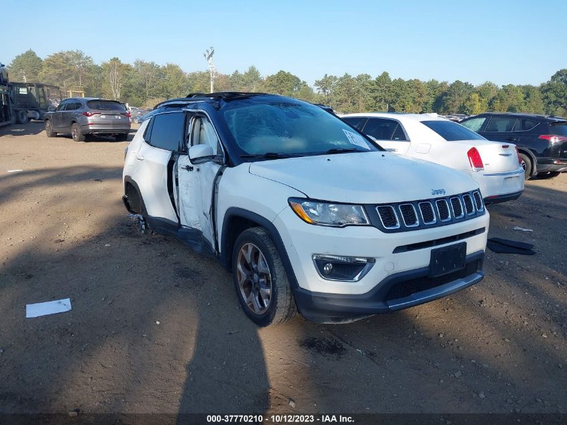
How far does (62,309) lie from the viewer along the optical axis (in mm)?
3926

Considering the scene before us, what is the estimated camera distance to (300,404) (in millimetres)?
2770

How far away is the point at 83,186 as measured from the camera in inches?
359

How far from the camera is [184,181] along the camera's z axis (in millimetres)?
4535

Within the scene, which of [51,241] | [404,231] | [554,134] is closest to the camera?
[404,231]

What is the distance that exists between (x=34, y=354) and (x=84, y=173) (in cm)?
816

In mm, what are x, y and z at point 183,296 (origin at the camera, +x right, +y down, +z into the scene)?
(-923, 775, 4227)

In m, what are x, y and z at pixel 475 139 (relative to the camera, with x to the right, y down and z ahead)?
(3.10, -1.18, 7.39)

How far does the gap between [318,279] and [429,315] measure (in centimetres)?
141

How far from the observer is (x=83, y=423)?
2.58m

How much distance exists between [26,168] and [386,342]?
10.8 metres

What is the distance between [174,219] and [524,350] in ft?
11.3

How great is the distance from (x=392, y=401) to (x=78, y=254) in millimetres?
3962

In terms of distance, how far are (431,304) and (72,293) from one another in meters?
3.28

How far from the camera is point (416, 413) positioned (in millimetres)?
2693

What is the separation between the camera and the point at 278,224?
3.15 meters

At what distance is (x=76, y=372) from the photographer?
120 inches

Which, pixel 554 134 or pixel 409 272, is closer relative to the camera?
pixel 409 272

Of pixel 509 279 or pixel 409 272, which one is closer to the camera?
pixel 409 272

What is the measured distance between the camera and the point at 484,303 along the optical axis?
4.14m

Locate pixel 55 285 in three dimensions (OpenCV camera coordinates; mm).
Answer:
(-2199, 698, 4410)

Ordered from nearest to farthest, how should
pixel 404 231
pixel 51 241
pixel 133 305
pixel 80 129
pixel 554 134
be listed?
pixel 404 231, pixel 133 305, pixel 51 241, pixel 554 134, pixel 80 129
